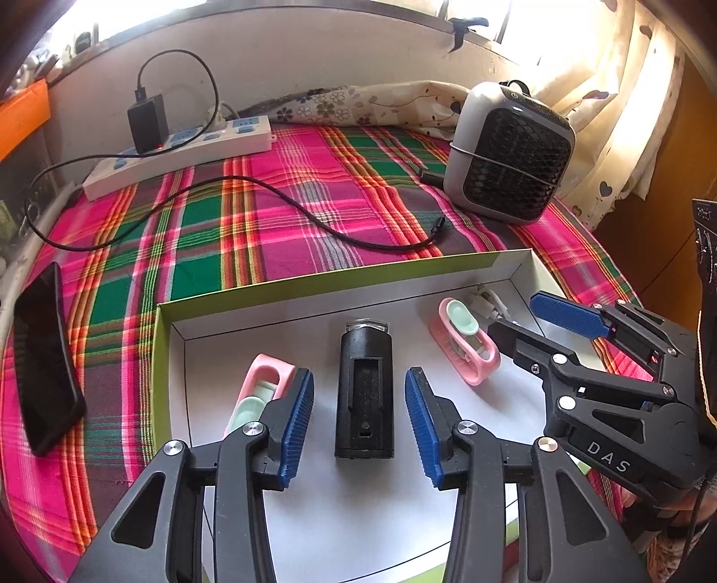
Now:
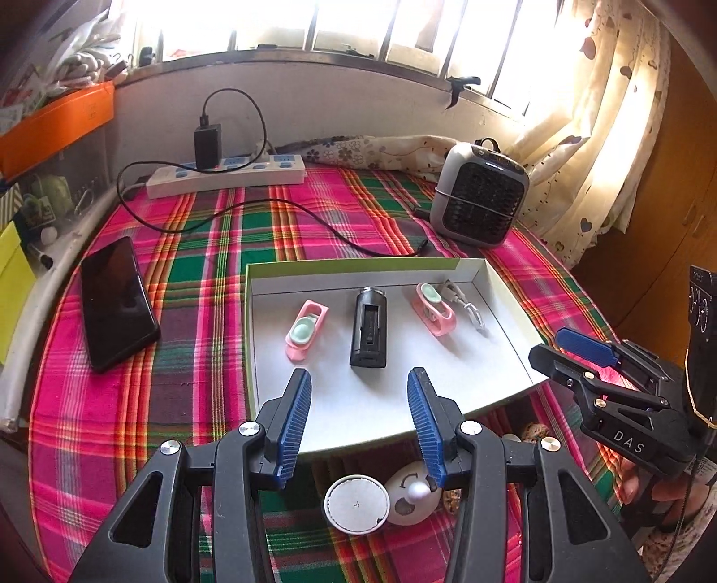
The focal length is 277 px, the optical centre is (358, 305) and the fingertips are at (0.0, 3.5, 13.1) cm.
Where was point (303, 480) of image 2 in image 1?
out of view
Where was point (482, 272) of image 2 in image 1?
[525, 267]
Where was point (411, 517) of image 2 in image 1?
out of view
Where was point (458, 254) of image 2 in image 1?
[486, 237]
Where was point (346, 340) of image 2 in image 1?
[327, 410]
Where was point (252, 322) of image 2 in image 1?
[184, 388]
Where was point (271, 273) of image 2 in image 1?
[205, 310]
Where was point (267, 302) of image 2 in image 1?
[207, 348]
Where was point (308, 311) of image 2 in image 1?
[258, 378]
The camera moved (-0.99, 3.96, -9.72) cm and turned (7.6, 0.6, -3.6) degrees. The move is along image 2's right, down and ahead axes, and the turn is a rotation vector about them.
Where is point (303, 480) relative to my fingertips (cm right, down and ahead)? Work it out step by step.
Same point in image 1: out of view, so can't triangulate
Estimated depth ≈ 14.3 cm
Right of the camera ≈ -3.3 cm
Down from the camera ≈ 10.7 cm
From the fingertips = (right, down, depth) − fingertips = (-3.3, 10.7, 14.3) − (0.0, 3.5, 13.1) = (-3.3, 7.2, 1.2) cm
Between the fingers? no
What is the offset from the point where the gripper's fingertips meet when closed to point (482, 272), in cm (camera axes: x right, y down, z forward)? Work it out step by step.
Same point in image 1: (525, 267)
Lens distortion: noticeable, but triangulation still works here
Corrected for the turn = (525, 267) rotated by (-7.6, -0.6, 3.6) degrees = (521, 314)
Parallax in y = 314 − 272 = 42 px
Pixels from centre = 314 − 305 = 9 px
Depth = (focal length × move down − pixels from centre × move ahead) ÷ parallax = (277 × 3.96 − 9 × (-9.72)) ÷ 42 = (1096.92 − (-87.48)) ÷ 42 = 1184.4 ÷ 42 = 28.2 cm
Right of the camera ≈ 13.7 cm
Down from the camera ≈ -3.6 cm
From the fingertips = (right, down, depth) − fingertips = (13.7, -3.6, 28.2) − (0.0, 3.5, 13.1) = (13.7, -7.1, 15.1) cm
Between the fingers? no
